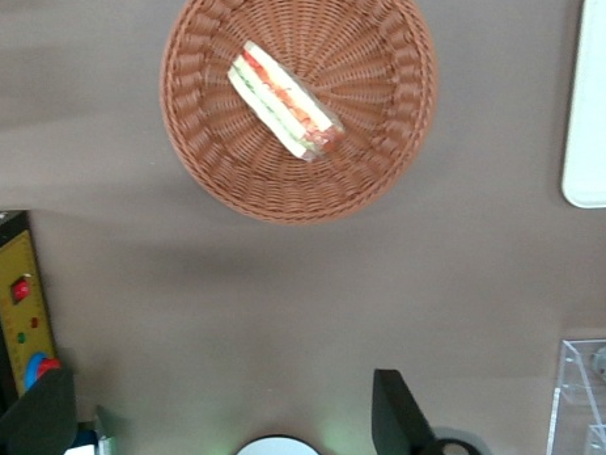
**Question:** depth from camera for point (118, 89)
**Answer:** 58.4 cm.

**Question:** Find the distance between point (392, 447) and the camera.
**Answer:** 12.7 cm.

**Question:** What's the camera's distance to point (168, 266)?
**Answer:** 66.1 cm.

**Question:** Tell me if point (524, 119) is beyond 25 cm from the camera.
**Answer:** Yes.

